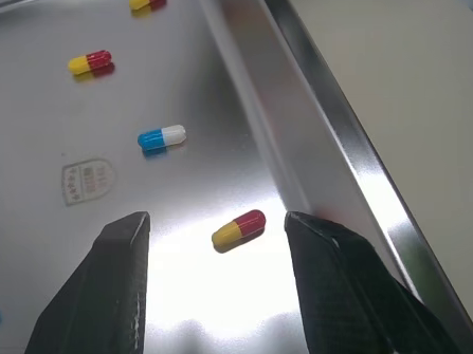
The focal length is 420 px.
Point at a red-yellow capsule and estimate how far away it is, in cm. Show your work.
Location: (238, 229)
Endpoints: (213, 243), (265, 217)
Size in pixels = √((265 - 213)² + (243 - 217)²) = 58 px
True size ≈ 2.0 cm
Distance = focal length · true size / size in pixels = 420 · 2.0 / 58 = 14.5 cm
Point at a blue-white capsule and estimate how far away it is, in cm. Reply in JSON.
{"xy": [161, 137], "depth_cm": 16.8}
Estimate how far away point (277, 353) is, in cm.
12.9
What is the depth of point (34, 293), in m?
0.151
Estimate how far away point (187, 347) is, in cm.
13.4
